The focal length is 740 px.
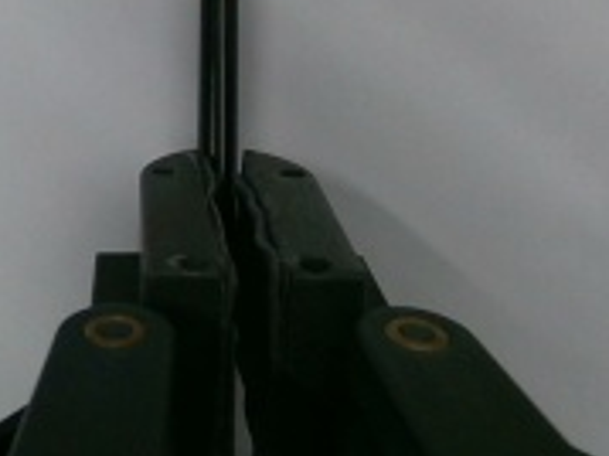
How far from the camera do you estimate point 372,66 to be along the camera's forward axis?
119 millimetres

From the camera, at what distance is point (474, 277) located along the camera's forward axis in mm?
120

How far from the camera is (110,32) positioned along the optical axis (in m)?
0.113

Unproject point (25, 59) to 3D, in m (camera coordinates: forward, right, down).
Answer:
(0.110, -0.044, -0.027)

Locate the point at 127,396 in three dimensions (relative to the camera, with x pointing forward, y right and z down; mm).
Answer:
(60, -14, 14)

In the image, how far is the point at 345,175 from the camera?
11.7 centimetres

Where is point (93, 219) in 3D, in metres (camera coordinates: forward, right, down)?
(0.110, -0.032, -0.001)

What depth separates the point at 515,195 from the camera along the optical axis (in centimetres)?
12.2

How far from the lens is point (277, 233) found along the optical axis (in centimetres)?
8.1

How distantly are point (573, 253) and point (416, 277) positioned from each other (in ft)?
0.078

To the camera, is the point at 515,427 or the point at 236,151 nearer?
the point at 515,427

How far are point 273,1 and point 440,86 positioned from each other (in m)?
0.029

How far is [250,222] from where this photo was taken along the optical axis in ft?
0.284

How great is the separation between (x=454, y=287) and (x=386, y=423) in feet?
0.186

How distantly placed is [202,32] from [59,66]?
0.92 inches

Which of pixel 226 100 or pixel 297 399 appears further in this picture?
pixel 226 100

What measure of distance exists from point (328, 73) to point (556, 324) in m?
0.050

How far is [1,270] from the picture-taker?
0.352ft

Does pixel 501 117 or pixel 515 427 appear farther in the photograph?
pixel 501 117

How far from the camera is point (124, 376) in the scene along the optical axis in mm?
62

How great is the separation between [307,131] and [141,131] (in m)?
0.026
